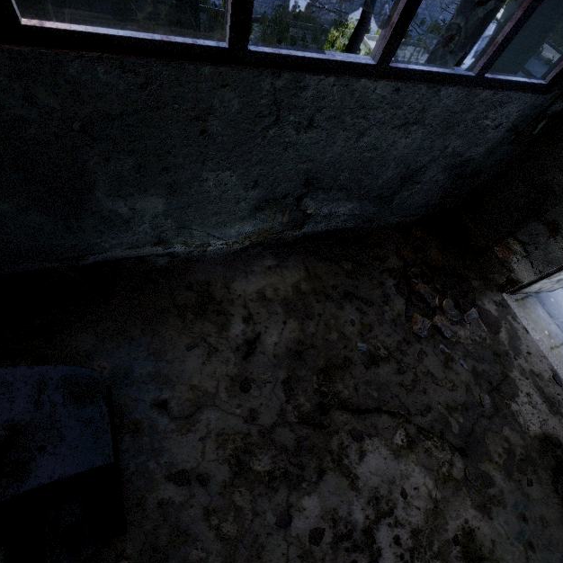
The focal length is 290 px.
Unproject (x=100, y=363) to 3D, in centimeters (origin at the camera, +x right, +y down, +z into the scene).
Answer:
(-206, 94, 329)

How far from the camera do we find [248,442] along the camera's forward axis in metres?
3.29

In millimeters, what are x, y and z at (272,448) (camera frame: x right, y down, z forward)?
(-108, 1914, 3315)

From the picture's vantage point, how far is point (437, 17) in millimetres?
13582

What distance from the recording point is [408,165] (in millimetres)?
3896

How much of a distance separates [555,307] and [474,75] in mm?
5297

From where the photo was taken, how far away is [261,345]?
3.85 metres

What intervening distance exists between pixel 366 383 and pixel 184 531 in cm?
261

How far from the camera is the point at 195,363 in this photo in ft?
11.6

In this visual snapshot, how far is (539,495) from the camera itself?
383cm

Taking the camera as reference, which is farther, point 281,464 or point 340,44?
point 340,44

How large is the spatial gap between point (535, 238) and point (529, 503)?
391cm

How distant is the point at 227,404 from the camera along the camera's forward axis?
3.42 meters

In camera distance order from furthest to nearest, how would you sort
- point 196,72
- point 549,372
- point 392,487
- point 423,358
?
1. point 549,372
2. point 423,358
3. point 392,487
4. point 196,72

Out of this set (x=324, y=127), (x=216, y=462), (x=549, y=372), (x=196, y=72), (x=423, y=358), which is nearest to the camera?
(x=196, y=72)

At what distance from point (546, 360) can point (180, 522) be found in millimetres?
6062

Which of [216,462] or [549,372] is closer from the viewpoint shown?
[216,462]

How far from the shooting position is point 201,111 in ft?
7.51

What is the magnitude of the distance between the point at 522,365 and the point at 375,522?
360 centimetres

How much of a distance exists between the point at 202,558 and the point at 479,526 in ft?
10.6

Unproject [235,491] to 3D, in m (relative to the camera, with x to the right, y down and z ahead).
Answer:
(-0.49, 2.21, 3.04)

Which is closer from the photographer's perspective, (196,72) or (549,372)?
(196,72)

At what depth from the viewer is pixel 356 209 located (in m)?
4.44
